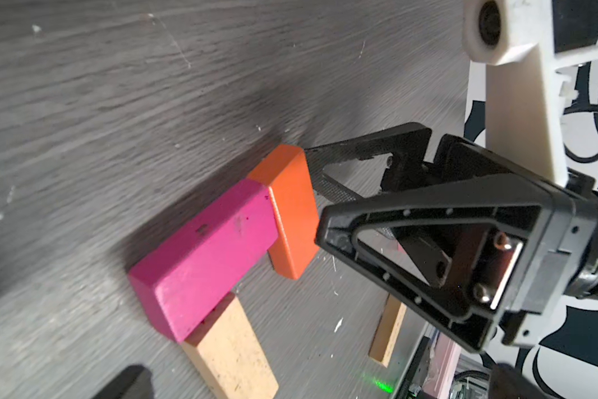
Lining my fingers up with the magenta block at column 208, row 260 takes a sideways move of 38 mm left.
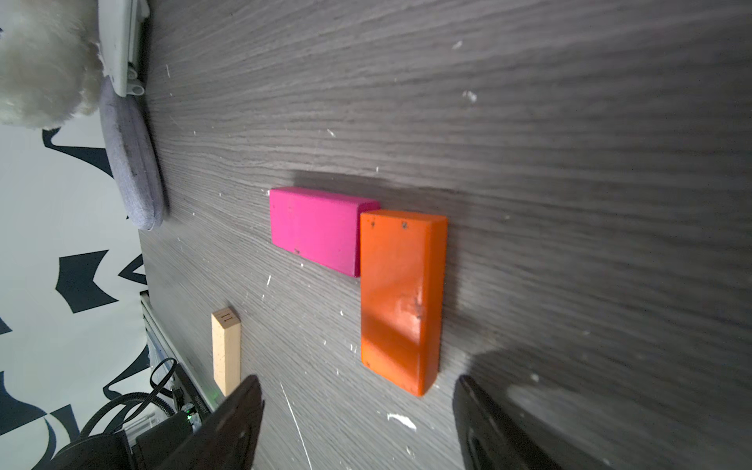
Lining my fingers up with the orange block at column 401, row 301 takes a sideways move of 13 mm right.
